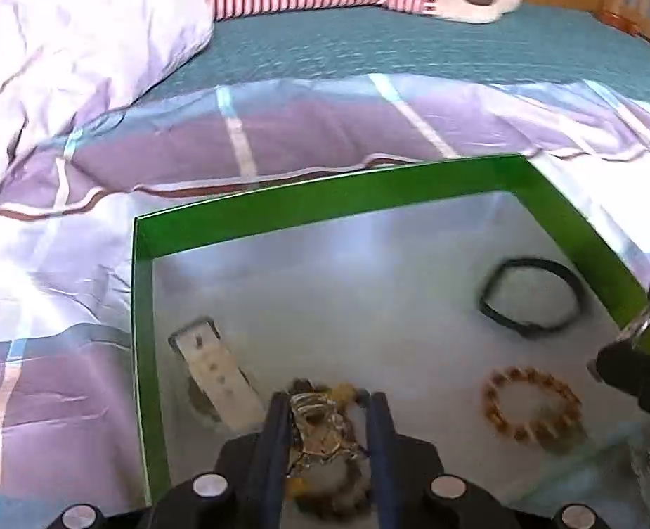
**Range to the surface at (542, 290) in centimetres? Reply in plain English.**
Roughly 27.5 centimeters from the viewpoint.

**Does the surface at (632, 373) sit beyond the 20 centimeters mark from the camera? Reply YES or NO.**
NO

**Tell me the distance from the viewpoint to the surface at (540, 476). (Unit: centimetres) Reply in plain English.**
It's about 20.1 centimeters away.

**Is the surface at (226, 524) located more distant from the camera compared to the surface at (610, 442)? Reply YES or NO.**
NO

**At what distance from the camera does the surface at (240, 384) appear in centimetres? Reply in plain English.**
About 18.7 centimeters.

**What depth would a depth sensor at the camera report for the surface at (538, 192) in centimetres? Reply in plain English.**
That's 28.4 centimeters.

